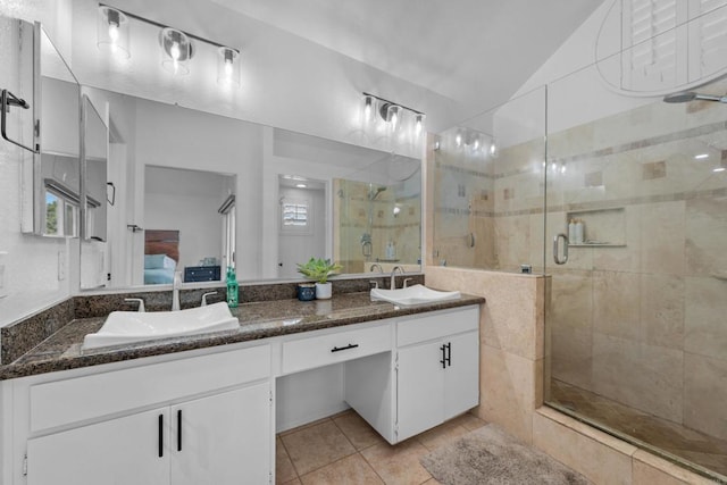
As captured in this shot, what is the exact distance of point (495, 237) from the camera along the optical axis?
97.3 inches

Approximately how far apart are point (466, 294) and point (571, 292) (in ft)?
2.83

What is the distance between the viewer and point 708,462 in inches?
51.7

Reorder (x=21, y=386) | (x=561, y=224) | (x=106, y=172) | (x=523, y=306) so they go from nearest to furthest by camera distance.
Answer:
(x=21, y=386) → (x=106, y=172) → (x=523, y=306) → (x=561, y=224)

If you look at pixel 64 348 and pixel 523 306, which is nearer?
pixel 64 348

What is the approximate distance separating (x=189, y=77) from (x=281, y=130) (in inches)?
21.4

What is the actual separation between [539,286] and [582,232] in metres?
0.83

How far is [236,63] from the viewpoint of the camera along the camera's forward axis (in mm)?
1734

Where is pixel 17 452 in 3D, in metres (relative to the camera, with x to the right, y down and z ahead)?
(-0.98, 0.59, 0.82)

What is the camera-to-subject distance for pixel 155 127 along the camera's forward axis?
1.50 meters

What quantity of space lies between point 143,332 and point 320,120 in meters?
1.60

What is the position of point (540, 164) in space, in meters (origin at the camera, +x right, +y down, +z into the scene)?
(1.33, -0.59, 2.19)

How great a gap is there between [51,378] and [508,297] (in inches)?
81.8

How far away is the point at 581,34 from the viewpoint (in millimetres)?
2352

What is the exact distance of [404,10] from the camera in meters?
1.94

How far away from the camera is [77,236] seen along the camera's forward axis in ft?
4.13

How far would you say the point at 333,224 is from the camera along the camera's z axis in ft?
6.61

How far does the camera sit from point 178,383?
1033 millimetres

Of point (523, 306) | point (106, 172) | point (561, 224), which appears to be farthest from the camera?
point (561, 224)

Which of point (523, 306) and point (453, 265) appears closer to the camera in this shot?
point (523, 306)

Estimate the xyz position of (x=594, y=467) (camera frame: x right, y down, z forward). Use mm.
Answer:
(1130, 1099, 1418)

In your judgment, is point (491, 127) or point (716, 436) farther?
point (491, 127)

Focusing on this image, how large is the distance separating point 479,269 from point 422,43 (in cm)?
174
